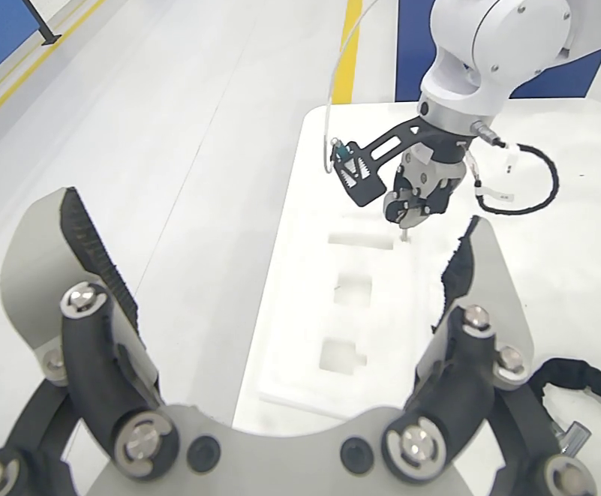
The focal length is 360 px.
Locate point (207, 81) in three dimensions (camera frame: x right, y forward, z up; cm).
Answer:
(-53.1, 192.8, 94.7)

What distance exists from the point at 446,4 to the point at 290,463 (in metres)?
0.359

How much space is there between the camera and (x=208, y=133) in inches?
66.89

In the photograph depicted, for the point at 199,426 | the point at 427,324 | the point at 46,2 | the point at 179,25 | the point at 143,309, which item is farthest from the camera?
the point at 46,2

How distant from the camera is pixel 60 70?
2.330m

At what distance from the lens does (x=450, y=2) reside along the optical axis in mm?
286

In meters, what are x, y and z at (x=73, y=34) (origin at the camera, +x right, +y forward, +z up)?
(-1.881, 2.636, 1.755)

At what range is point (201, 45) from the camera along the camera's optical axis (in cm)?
216.9

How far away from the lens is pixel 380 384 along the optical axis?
0.449 meters

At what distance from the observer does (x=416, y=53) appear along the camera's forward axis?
723 millimetres

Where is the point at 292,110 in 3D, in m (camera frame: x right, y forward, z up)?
(-0.035, 1.684, 0.665)

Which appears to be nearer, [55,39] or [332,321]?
[332,321]

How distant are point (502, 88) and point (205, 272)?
3.813ft

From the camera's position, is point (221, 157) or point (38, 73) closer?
point (221, 157)

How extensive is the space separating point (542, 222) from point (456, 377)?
59.2cm

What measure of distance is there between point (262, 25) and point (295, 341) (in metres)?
2.287

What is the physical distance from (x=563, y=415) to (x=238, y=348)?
88.3 centimetres

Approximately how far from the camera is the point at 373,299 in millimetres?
507

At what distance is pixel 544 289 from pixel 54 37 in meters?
3.640

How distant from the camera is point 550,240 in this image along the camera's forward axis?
0.541 meters

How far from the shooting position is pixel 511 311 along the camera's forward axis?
9.5 cm

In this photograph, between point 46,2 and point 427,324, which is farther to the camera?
point 46,2

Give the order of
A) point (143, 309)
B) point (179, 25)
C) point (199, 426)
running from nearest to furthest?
point (199, 426), point (143, 309), point (179, 25)
